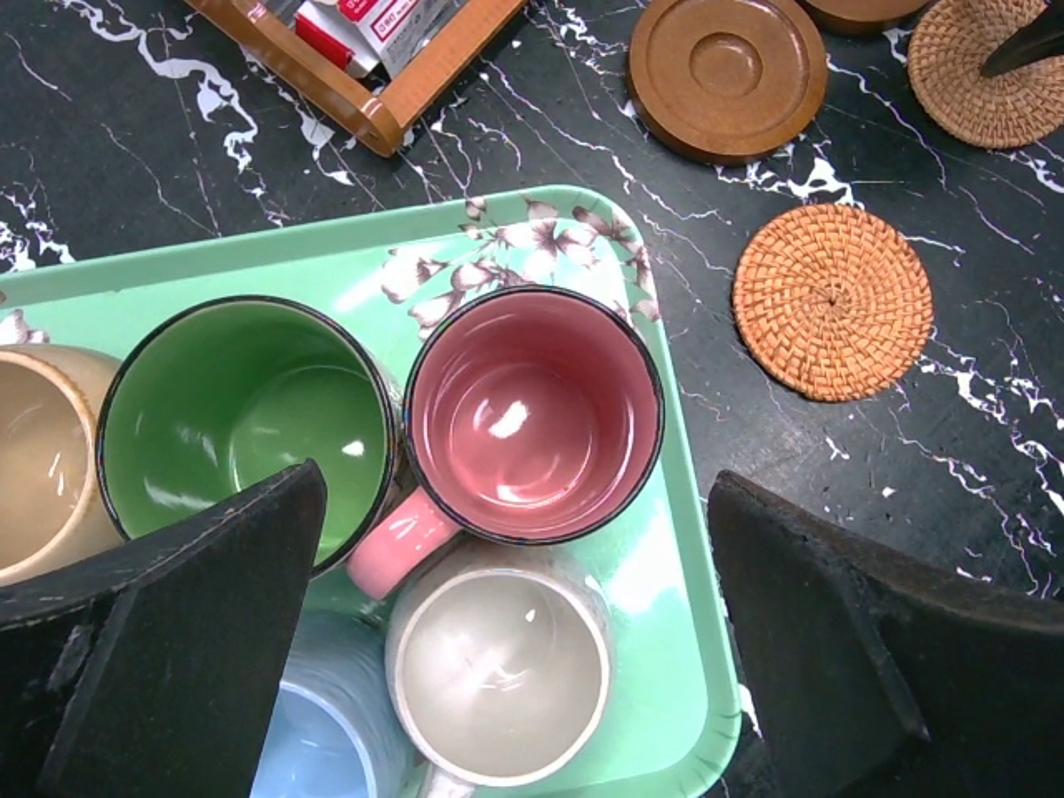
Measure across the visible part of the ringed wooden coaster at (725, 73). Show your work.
Real size ~ 10.8 cm
Edge pixels: (629, 82), (825, 82)
Apparent size = 825 - 629 = 196 px
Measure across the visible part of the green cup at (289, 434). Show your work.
Real size ~ 10.0 cm
Edge pixels: (105, 399), (399, 456)
Apparent size = sqrt((399 - 105)**2 + (456 - 399)**2) = 299 px
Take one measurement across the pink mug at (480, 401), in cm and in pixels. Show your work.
Real size ~ 7.9 cm
Edge pixels: (454, 313), (524, 542)
Apparent size = sqrt((524 - 454)**2 + (542 - 313)**2) = 239 px
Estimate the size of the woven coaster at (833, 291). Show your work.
Real size ~ 10.5 cm
Edge pixels: (762, 231), (903, 372)
Apparent size = sqrt((903 - 762)**2 + (372 - 231)**2) = 199 px
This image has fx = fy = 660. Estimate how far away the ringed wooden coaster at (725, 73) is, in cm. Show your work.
Depth = focal length * real size / apparent size = 660 * 10.8 / 196 = 36.4 cm
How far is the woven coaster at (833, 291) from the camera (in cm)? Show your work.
Depth = focal length * real size / apparent size = 660 * 10.5 / 199 = 34.8 cm
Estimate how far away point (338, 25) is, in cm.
32.9
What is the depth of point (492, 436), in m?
0.324
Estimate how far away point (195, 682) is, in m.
0.093
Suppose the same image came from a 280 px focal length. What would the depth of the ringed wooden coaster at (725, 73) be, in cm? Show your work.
Depth = focal length * real size / apparent size = 280 * 10.8 / 196 = 15.4 cm
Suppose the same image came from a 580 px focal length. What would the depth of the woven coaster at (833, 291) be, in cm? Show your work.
Depth = focal length * real size / apparent size = 580 * 10.5 / 199 = 30.6 cm
